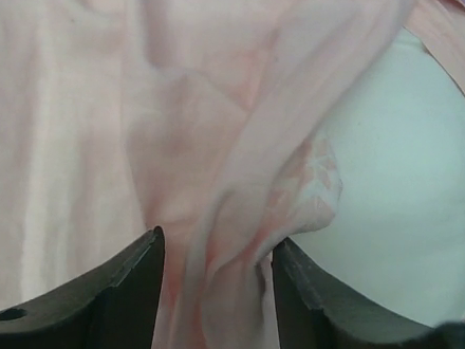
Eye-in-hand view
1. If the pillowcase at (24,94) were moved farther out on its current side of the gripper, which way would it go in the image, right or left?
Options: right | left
left
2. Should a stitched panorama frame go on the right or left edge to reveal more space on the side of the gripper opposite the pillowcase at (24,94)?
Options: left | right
right
